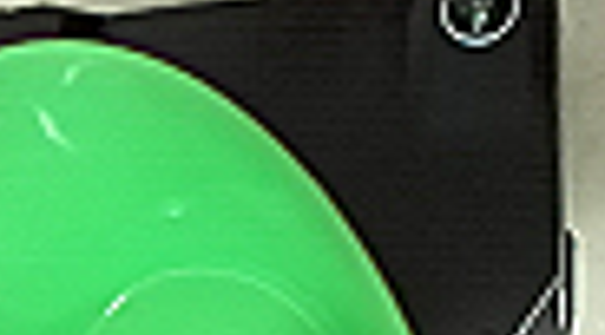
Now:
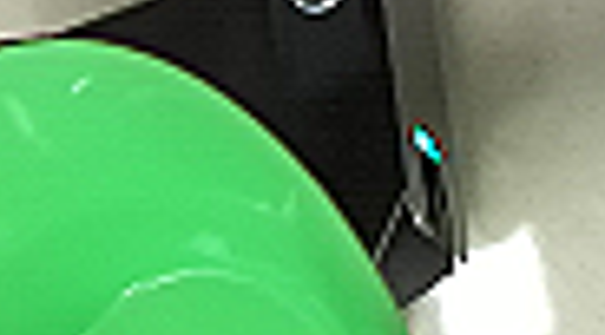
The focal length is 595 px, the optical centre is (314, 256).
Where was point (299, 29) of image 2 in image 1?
[444, 58]
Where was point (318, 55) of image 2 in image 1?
[464, 93]
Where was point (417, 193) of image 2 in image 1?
[564, 281]
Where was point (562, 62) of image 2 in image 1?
out of view
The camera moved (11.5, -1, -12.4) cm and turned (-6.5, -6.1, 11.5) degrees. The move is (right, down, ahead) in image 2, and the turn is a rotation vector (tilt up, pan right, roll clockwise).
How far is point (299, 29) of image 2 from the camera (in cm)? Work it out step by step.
Match in image 1: (444, 58)
Lens distortion: small
Corrected for the turn = (444, 58) rotated by (6.5, 6.1, -11.5) degrees = (467, -57)
Disparity in x = 467 - 299 = 168 px
Pixels from centre = 467 - 314 = 153 px
Depth = (focal length * move right - pixels from centre * move ahead) / disparity = (595 * 11.5 - 153 * (-12.4)) / 168 = (6842.5 - (-1897.2)) / 168 = 8739.7 / 168 = 52.0 cm
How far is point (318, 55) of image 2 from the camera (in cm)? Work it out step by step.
Match in image 1: (464, 93)
Lens distortion: small
Corrected for the turn = (464, 93) rotated by (6.5, 6.1, -11.5) degrees = (495, -24)
Disparity in x = 495 - 318 = 177 px
Pixels from centre = 495 - 314 = 181 px
Depth = (focal length * move right - pixels from centre * move ahead) / disparity = (595 * 11.5 - 181 * (-12.4)) / 177 = (6842.5 - (-2244.4)) / 177 = 9086.9 / 177 = 51.3 cm
